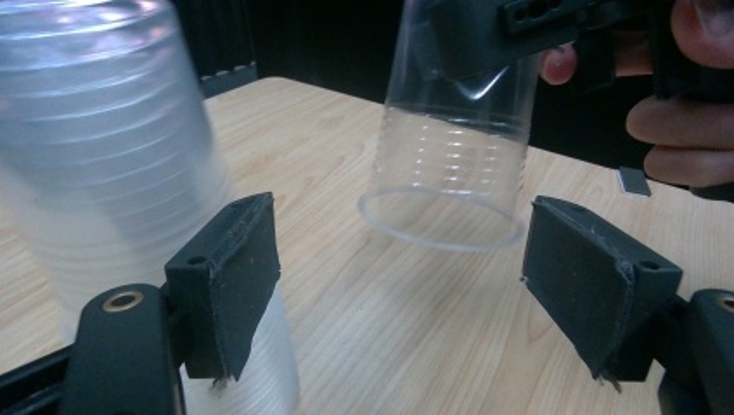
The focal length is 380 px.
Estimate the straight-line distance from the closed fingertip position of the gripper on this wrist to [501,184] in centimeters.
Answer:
4.8

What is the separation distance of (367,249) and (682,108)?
19.6 centimetres

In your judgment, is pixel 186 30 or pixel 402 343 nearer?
pixel 402 343

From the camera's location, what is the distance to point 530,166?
376 millimetres

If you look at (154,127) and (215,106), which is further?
(215,106)

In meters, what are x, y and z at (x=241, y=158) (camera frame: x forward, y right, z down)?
(0.387, -0.129, -0.051)

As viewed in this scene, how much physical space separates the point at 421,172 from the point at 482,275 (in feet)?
0.50

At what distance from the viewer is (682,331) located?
0.205 ft

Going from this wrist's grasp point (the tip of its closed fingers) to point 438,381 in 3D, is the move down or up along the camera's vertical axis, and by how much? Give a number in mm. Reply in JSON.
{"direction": "down", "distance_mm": 85}

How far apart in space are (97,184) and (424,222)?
0.10m

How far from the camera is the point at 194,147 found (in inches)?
4.07

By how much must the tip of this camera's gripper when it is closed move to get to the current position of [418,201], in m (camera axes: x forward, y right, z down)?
(0.023, 0.009, -0.010)

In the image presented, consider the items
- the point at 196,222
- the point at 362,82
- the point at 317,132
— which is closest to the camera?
the point at 196,222

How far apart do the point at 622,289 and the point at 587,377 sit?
17.1 cm

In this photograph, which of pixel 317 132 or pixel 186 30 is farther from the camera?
pixel 186 30

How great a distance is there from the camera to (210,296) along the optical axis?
2.62 inches

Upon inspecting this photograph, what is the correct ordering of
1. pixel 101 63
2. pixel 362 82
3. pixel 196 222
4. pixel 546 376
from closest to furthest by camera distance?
pixel 101 63, pixel 196 222, pixel 546 376, pixel 362 82

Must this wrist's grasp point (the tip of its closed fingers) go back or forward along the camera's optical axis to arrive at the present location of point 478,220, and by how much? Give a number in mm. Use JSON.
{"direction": "forward", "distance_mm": 23}

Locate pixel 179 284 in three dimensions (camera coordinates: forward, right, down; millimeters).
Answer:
(66, -33, 13)

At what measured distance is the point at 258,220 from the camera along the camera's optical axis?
8.7cm

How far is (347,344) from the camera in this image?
0.713 feet

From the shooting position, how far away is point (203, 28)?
2148 mm

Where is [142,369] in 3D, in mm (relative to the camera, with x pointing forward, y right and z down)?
(50, -30, 22)

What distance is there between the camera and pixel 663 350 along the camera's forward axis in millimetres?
66

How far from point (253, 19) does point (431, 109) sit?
1468mm

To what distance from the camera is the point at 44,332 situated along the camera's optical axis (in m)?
0.22

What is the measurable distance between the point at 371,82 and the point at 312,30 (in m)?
0.32
